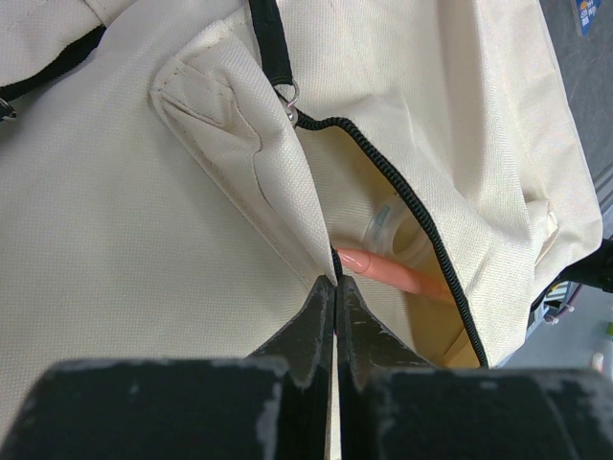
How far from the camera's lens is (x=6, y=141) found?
14.1cm

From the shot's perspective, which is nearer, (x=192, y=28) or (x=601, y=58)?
(x=192, y=28)

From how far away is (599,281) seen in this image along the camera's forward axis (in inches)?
17.92

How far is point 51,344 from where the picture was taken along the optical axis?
14.7 centimetres

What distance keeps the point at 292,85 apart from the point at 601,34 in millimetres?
561

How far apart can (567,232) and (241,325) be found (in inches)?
9.88

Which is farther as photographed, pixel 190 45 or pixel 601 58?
pixel 601 58

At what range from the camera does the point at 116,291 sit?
15.1 centimetres

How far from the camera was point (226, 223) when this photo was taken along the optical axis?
0.158 m

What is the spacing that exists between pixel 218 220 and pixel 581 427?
0.459 feet

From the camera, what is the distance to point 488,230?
0.155 meters

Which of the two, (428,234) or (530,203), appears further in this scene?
(530,203)

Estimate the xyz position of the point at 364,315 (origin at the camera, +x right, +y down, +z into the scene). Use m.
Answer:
(0.015, 0.021, 0.102)

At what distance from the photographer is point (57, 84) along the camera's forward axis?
14.7 cm

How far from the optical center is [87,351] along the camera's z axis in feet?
0.498

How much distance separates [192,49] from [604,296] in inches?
32.17

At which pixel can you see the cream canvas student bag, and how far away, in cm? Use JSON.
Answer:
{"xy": [121, 201], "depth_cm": 14.9}

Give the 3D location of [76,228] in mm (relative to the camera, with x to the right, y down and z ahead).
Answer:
(-77, 0, 146)
